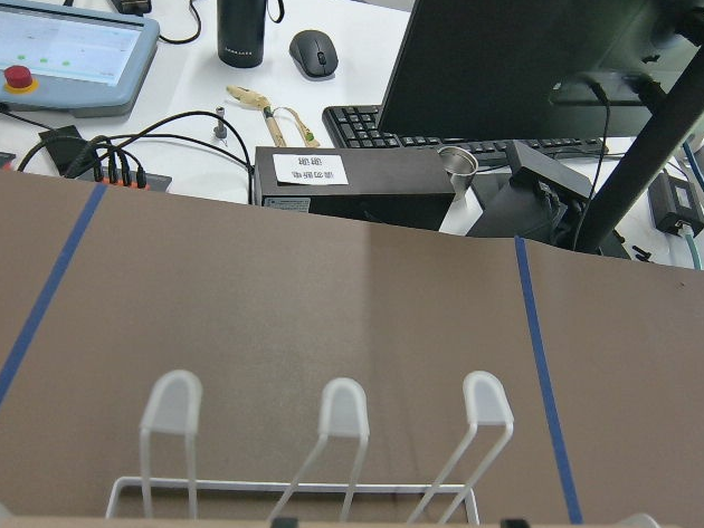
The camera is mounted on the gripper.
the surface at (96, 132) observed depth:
25.8 inches
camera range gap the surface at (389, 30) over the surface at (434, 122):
16.5 inches
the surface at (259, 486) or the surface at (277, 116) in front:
the surface at (259, 486)
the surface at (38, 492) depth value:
12.3 inches
